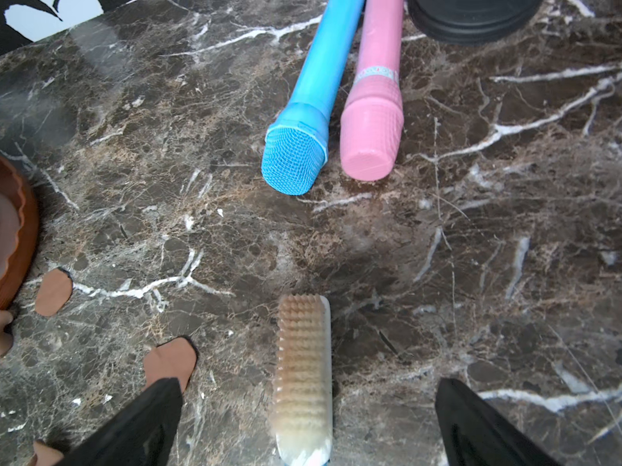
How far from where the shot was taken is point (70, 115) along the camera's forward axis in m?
0.31

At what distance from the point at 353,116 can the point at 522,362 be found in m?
0.18

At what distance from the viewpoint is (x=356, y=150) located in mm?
180

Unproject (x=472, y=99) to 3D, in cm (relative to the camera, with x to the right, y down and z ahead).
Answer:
(13.2, -10.2, 22.1)

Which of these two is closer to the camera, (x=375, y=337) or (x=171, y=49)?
(x=375, y=337)

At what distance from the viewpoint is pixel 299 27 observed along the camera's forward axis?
28.1 centimetres

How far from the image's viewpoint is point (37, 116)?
320mm

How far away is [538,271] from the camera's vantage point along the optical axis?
0.576 feet

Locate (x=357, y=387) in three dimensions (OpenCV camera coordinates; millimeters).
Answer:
(31, 96, 173)

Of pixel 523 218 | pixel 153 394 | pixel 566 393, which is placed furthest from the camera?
pixel 523 218

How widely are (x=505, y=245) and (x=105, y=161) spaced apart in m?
0.37

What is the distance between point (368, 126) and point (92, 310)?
0.888ft

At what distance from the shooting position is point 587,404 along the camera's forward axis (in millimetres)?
151

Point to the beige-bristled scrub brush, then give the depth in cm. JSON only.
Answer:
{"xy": [303, 363], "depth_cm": 18.1}

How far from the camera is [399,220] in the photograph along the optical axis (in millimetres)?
202

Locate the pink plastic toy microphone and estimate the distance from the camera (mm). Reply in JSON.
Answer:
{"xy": [375, 90], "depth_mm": 185}

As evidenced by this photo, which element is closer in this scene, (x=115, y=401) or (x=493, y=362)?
(x=493, y=362)

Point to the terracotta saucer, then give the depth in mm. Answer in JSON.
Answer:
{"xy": [20, 241], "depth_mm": 242}

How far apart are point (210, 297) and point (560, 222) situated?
0.26 metres

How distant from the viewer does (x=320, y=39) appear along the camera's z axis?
226mm
